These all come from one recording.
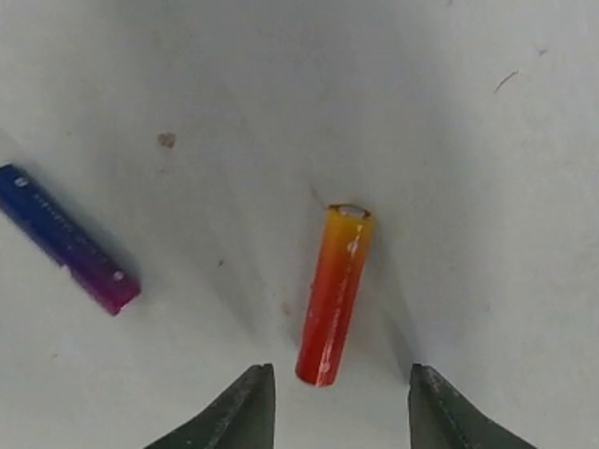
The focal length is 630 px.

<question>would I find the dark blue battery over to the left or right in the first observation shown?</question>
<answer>left</answer>
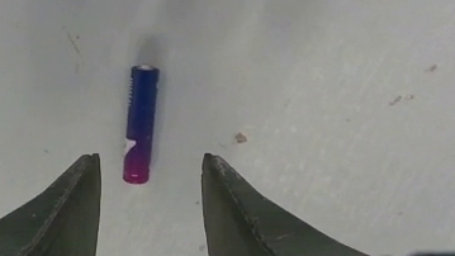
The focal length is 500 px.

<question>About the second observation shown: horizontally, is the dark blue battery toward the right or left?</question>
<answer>left</answer>
